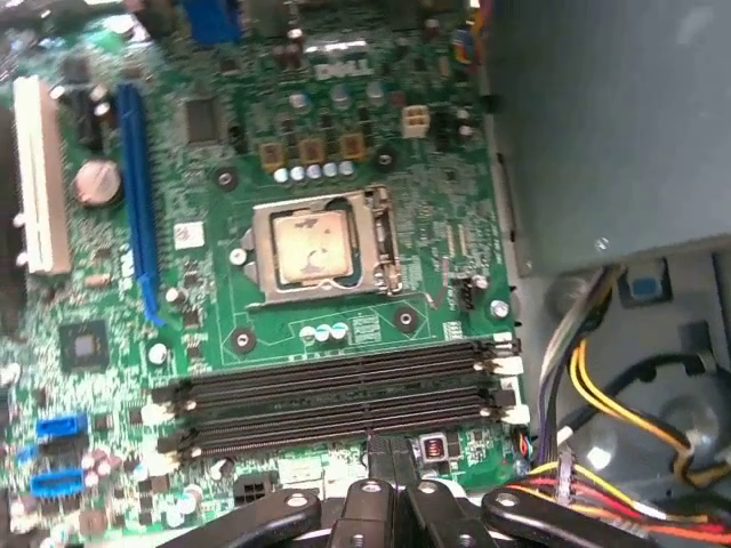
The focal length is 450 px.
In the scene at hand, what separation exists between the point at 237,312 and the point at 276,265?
29 mm

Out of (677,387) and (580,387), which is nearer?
(580,387)

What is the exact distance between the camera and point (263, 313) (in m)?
0.208

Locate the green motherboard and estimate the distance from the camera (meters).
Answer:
(377, 150), 0.214 meters

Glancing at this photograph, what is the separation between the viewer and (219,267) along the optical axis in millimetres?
209

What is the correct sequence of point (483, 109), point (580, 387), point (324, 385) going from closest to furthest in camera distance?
point (580, 387) → point (324, 385) → point (483, 109)

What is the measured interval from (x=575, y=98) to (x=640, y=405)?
153 mm

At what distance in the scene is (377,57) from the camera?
0.217 m

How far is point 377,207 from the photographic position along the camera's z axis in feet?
0.680

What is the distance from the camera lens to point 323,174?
211 mm

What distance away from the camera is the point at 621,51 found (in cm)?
12.3

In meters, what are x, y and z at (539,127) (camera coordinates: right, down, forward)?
(0.070, -0.061, 0.180)

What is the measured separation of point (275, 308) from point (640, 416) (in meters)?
0.151

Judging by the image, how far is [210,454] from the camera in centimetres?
19.7

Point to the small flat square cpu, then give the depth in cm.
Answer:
(314,244), 20.3 cm

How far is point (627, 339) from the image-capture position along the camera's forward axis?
22.0cm

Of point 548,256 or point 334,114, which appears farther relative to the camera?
point 334,114

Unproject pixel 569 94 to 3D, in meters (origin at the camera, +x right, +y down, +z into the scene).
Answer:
(0.070, -0.064, 0.153)

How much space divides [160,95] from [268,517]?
7.81 inches
